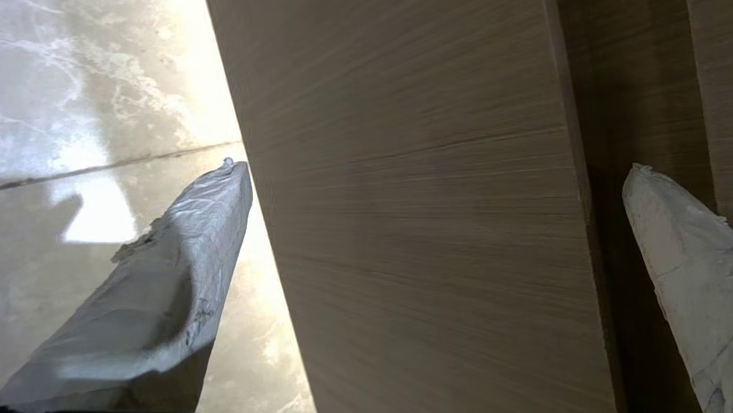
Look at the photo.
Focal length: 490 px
### Say the depth of the spot at pixel 25,36. Use a full sentence.
By my estimate, the spot at pixel 25,36 is 45.3 centimetres from the camera.

### How far off is the spot at pixel 162,198 from the spot at pixel 469,309? Use a full sentence.
From the spot at pixel 469,309 to the spot at pixel 162,198 it is 41.9 centimetres.

### Determine whether the spot at pixel 469,309 is located at a distance greater than 28 centimetres from the camera. (Y/N)
N

### is the spot at pixel 357,255 nearer to camera compared to the spot at pixel 162,198
(Y/N)
Y

